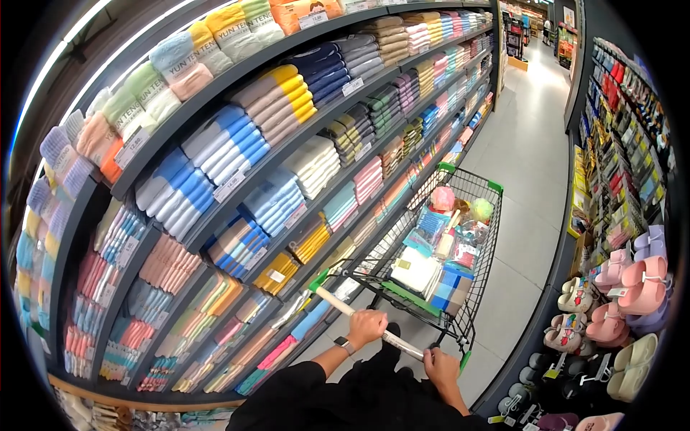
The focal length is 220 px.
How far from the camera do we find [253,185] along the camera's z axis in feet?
2.07

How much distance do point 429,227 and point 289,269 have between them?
0.71 meters

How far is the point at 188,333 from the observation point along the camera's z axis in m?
0.70

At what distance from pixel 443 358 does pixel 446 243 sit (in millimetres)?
624

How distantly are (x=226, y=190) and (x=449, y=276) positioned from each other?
940 millimetres

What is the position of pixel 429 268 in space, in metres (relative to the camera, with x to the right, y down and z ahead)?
(0.430, 0.222, 1.027)

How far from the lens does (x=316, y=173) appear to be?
79.9 centimetres

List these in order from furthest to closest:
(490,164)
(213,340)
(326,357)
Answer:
(490,164), (213,340), (326,357)

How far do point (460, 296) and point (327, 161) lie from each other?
80.5 centimetres

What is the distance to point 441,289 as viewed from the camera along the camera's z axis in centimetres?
89.3

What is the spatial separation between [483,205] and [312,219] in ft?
2.82

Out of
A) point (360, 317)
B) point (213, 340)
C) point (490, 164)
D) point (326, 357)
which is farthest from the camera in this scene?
point (490, 164)

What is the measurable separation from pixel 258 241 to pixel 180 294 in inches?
14.21

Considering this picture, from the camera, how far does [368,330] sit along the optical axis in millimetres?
529

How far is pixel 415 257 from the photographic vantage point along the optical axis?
1.05 meters

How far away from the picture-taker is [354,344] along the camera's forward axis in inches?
20.50

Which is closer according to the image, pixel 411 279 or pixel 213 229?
pixel 213 229

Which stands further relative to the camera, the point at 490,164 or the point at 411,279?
the point at 490,164

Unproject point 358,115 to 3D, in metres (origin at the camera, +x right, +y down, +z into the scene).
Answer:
(0.061, -0.428, 0.799)

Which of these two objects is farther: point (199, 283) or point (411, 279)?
point (411, 279)

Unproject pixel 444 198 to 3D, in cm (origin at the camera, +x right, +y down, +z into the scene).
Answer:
(52.4, -13.2, 105.8)

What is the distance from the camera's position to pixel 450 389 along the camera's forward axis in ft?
1.23

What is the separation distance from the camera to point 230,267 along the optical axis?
2.325ft
